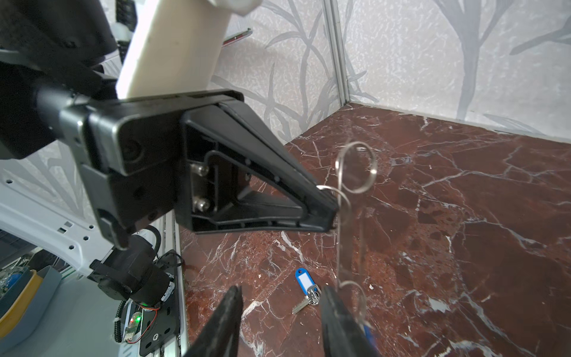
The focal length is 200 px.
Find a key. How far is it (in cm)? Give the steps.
Pixel: (304, 303)
Endpoints: (293, 313), (308, 298)
Size in the image = √((308 - 293)² + (313 - 298)²) = 21 px
Actual size ≈ 3.1 cm
Distance = focal length · actual size / size in the image = 200 · 3.1 / 21 = 29.5 cm
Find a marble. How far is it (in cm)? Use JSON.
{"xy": [467, 202], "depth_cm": 33.4}
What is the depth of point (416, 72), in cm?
54.0
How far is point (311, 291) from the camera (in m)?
0.32
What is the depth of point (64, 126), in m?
0.07
